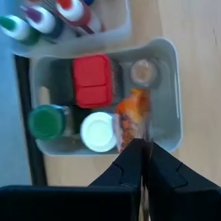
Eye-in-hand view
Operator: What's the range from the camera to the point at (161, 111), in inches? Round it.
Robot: The point at (161, 111) sits about 12 in away.
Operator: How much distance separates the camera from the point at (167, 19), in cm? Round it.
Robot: It's about 30 cm away.
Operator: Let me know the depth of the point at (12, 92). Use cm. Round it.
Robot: About 140 cm.
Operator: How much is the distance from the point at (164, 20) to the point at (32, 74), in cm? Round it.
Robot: ~21 cm
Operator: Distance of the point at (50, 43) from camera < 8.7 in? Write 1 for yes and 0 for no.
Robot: 0
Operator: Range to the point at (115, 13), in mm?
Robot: It's 325 mm away.
